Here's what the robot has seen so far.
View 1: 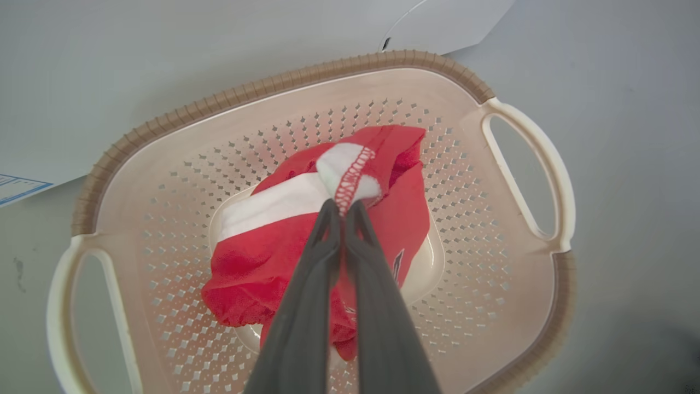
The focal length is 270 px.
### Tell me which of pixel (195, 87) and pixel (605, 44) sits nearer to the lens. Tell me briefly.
That's pixel (195, 87).

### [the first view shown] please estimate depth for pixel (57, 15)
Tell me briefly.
Pixel (57, 15) sits about 13.1 centimeters away.

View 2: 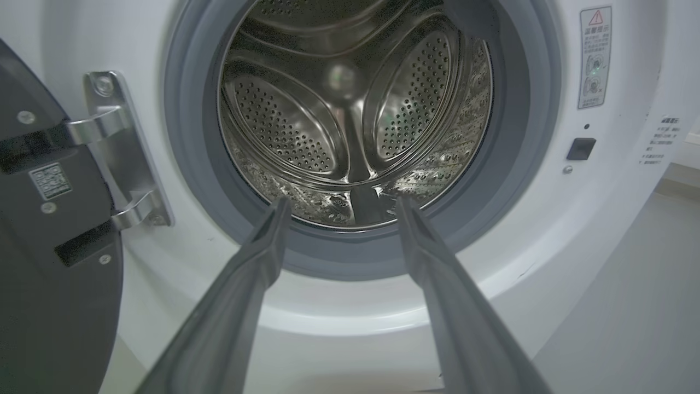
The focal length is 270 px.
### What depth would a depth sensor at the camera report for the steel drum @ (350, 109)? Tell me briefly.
Looks like 60.2 centimeters.

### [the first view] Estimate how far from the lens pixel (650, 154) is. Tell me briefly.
Somewhere near 37.0 centimeters.

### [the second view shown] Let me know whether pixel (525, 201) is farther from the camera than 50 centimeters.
nope

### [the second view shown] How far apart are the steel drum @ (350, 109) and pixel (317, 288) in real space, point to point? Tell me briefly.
Somewhere around 40.5 centimeters.

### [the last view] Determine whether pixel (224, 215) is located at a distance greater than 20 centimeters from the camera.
yep

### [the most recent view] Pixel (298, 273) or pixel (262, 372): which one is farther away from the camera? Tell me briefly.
Pixel (262, 372) is farther.

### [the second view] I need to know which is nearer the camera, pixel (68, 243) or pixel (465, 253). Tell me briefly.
Pixel (68, 243) is closest.

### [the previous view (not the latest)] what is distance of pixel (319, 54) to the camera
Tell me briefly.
Pixel (319, 54) sits about 24.4 centimeters away.

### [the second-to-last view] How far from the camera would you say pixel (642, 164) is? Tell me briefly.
About 36.7 centimeters.

